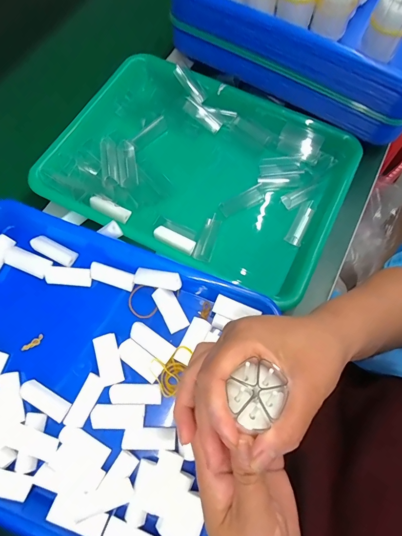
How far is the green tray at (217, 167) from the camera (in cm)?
39.7
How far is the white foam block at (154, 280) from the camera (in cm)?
32.1
